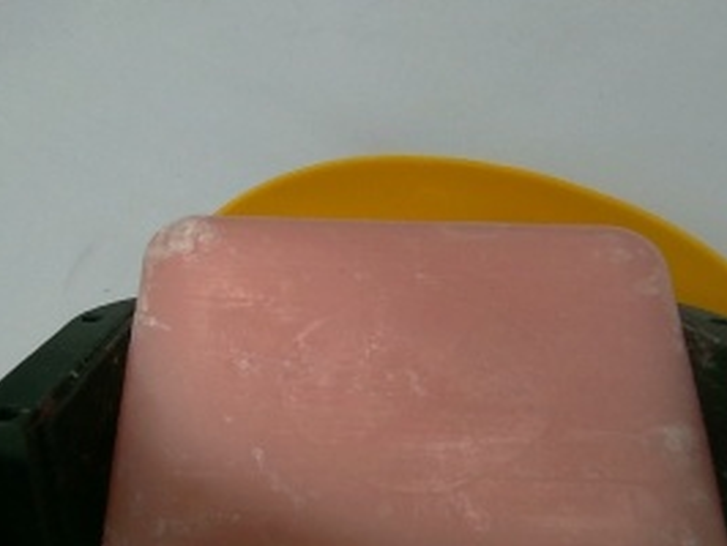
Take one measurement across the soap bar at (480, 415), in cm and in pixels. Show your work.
Actual size ≈ 7.4 cm
Edges: (122, 412), (699, 417)
Size in pixels = √((699 - 122)² + (417 - 412)²) = 577 px
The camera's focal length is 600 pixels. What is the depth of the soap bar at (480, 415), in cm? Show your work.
Distance from the camera = focal length × actual size / size in pixels = 600 × 7.4 / 577 = 7.7 cm
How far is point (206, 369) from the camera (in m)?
0.076
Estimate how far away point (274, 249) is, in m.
0.082
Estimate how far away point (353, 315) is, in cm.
7.9
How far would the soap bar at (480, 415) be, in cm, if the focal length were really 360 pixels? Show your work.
Distance from the camera = focal length × actual size / size in pixels = 360 × 7.4 / 577 = 4.6 cm
